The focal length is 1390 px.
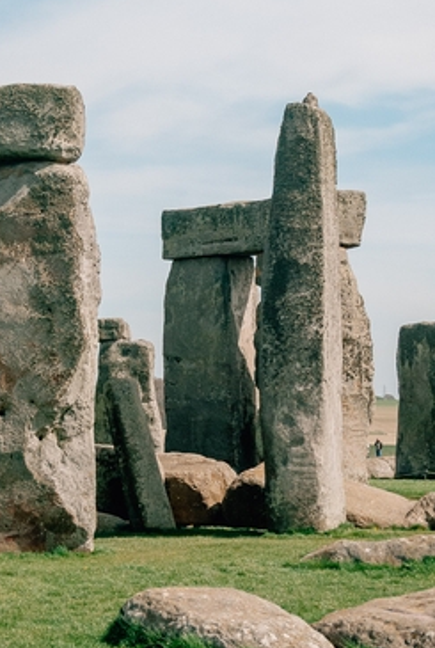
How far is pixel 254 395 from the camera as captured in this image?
20.2 metres

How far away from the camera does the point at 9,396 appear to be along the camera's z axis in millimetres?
12718

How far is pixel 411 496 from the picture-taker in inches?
768

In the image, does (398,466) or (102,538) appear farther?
(398,466)

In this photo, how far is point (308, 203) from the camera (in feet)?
48.4

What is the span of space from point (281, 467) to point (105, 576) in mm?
4281

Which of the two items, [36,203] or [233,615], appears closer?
[233,615]

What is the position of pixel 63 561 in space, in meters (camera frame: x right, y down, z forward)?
(-1.32, 2.03, 11.81)

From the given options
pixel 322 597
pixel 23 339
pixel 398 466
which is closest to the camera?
pixel 322 597

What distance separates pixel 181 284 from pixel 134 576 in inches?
403

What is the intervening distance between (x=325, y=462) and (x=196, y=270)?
6.47m

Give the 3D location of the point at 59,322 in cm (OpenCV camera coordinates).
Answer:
(-145, -2, 1269)

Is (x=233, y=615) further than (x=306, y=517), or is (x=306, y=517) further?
(x=306, y=517)

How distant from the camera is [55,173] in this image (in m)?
12.8

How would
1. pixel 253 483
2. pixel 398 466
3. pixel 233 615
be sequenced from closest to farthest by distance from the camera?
pixel 233 615 → pixel 253 483 → pixel 398 466

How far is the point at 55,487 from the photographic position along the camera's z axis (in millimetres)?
12622

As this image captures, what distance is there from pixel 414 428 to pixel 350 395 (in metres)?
4.31

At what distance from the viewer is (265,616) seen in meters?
7.35

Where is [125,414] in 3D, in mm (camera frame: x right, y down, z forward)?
(-1005, 985, 15094)

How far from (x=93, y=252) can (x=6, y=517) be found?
8.53ft

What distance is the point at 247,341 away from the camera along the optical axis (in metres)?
20.3

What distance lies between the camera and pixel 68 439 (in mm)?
12753

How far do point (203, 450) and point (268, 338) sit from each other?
5374mm
